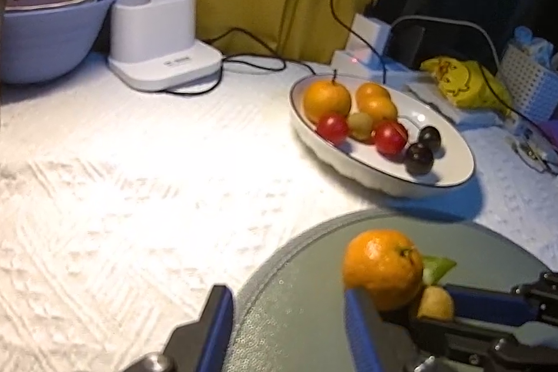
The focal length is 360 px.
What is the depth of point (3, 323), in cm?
12.2
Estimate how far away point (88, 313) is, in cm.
14.3
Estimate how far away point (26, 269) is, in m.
0.146
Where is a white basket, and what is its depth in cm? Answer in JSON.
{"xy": [535, 88], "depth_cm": 44.2}
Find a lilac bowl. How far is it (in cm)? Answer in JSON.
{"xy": [42, 43], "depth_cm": 22.0}
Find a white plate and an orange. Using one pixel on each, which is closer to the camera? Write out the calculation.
White plate: at (355, 160), depth: about 24.0 cm
Orange: at (382, 261), depth: about 16.7 cm
Comparison: 16.7 < 24.0
Closer: orange
